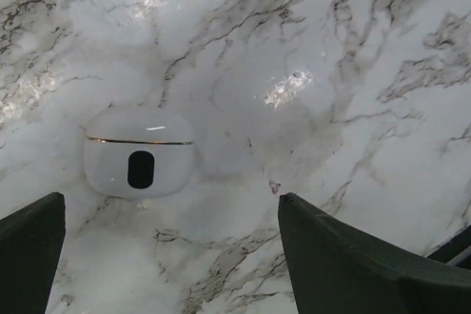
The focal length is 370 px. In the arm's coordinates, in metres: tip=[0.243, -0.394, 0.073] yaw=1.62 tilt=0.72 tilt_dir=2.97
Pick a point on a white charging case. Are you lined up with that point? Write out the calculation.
White charging case: at (138, 147)
Where the gripper would land, going straight down: (162, 181)
Offset right in the image: about -0.011 m
Offset up in the image: about 0.017 m
Image right, in the arm's axes = (cos(yaw), sin(yaw)) = (cos(1.62), sin(1.62)) = (-0.049, 0.999)
Image up, in the arm's axes = (-sin(yaw), cos(yaw)) = (-0.999, -0.049)
Move = offset right * image right + offset up * image up = -0.011 * (-0.049, 0.999) + 0.017 * (-0.999, -0.049) = (-0.016, -0.012) m
Target = tip + move = (0.243, -0.394) + (-0.016, -0.012) = (0.227, -0.406) m
Distance to move = sqrt((-0.016)^2 + (-0.012)^2) = 0.02000 m
Lined up (within 0.02 m)? 0.02000 >= 0.02, so no
